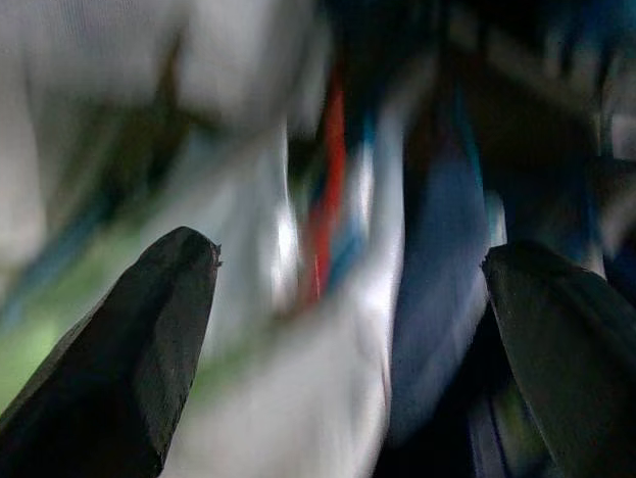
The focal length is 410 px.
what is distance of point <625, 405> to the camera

It's roughly 56 mm from the lens.

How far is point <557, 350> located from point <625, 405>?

Somewhere around 18 mm.

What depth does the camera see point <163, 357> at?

About 70 mm.

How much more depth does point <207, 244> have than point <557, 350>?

21 mm.

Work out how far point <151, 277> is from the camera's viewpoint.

Roughly 72 mm from the viewpoint.

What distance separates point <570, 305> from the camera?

Close to 70 mm.

